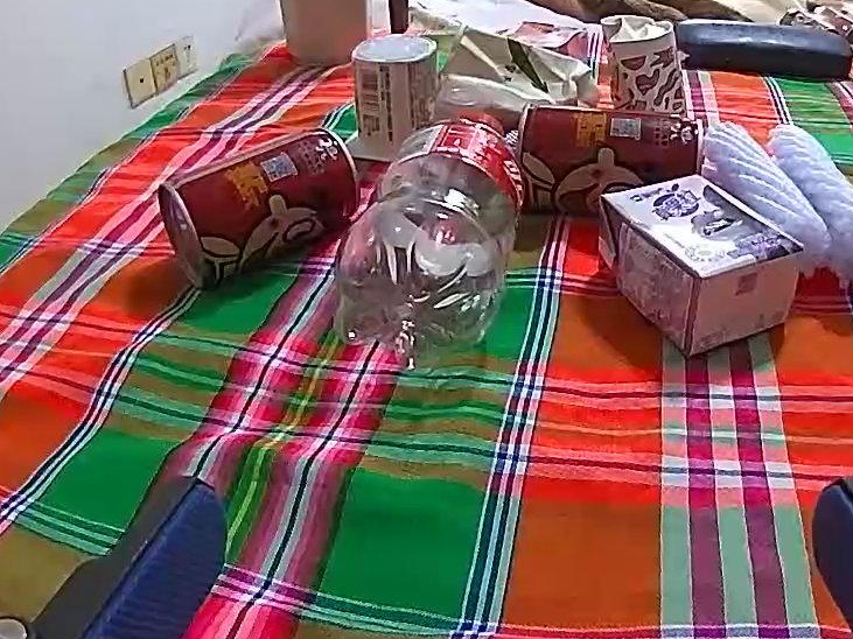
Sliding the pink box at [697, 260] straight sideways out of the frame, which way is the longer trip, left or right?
left
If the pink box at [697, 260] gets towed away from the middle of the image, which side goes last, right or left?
left
